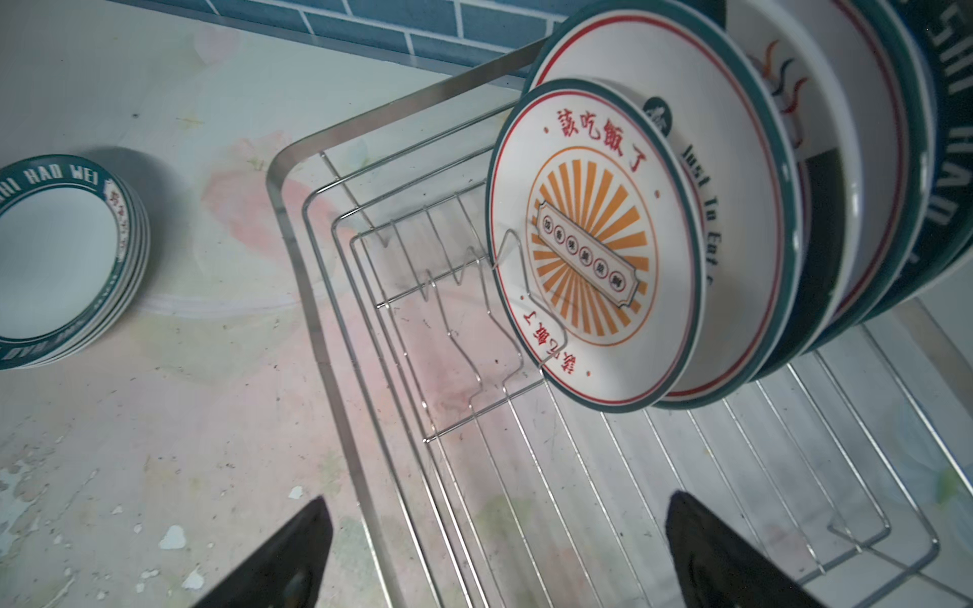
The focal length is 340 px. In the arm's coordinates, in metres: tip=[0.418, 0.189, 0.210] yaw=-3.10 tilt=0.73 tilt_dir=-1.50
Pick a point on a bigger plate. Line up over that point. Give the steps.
Bigger plate: pixel (738, 221)
Going straight down, the gripper lands at: (495, 448)
Error right in the picture ≈ 0.097 m
Error up in the picture ≈ 0.094 m
Picture right, in the arm's axes = (cos(yaw), sin(yaw)) = (cos(-3.10), sin(-3.10)) = (-0.999, -0.042)
Picture up, in the arm's axes = (-sin(yaw), cos(yaw)) = (0.042, -0.999)
Move = error right × picture right + error up × picture up = 0.097 × (-0.999, -0.042) + 0.094 × (0.042, -0.999) = (-0.093, -0.098) m
Goal = tip + move = (0.418, 0.189) + (-0.093, -0.098) = (0.325, 0.091) m
Distance to move = √((-0.093)² + (-0.098)²) = 0.135 m
Lined up before the move (within 0.02 m)? 0.135 ≥ 0.02, so no
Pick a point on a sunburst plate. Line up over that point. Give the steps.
Sunburst plate: pixel (594, 247)
Going straight down, the gripper lands at: (495, 448)
Error right in the picture ≈ 0.058 m
Error up in the picture ≈ 0.112 m
Picture right, in the arm's axes = (cos(yaw), sin(yaw)) = (cos(-3.10), sin(-3.10)) = (-0.999, -0.042)
Picture up, in the arm's axes = (-sin(yaw), cos(yaw)) = (0.042, -0.999)
Move = error right × picture right + error up × picture up = 0.058 × (-0.999, -0.042) + 0.112 × (0.042, -0.999) = (-0.053, -0.114) m
Goal = tip + move = (0.418, 0.189) + (-0.053, -0.114) = (0.365, 0.075) m
Distance to move = √((-0.053)² + (-0.114)²) = 0.126 m
Lined up before the move (within 0.02 m)? 0.126 ≥ 0.02, so no
